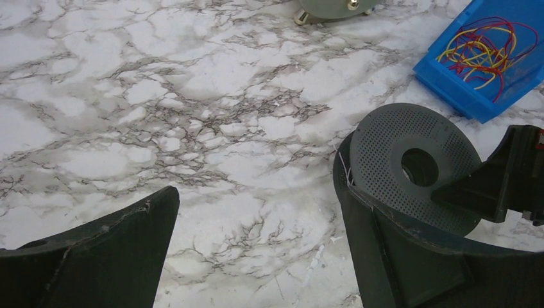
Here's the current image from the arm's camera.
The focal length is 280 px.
### how far ahead of the gripper tips is the grey spool along its axis
Reply in plain English.
The gripper's remaining advance to be level with the grey spool is 17.4cm.

### can u tell if the grey spool is left or right of gripper
Reply in plain English.
The grey spool is positioned to the gripper's right.

